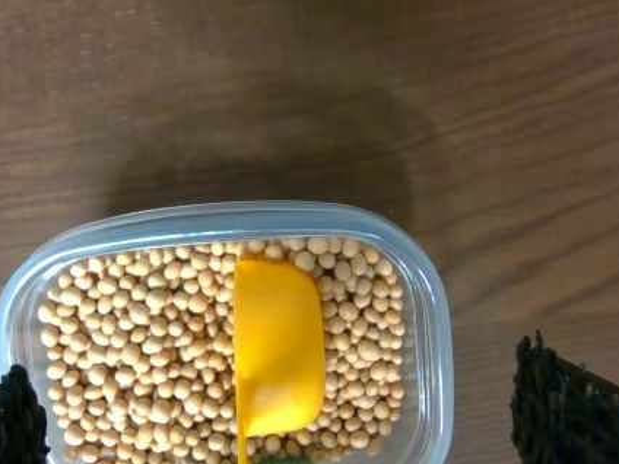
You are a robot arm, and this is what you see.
How much farther pixel (616, 339) is than pixel (53, 282) from the camera: 0.087 m.
Pixel (610, 180) is at a depth of 0.241 m.
The z-distance from the camera to pixel (165, 277) is 0.172 m.
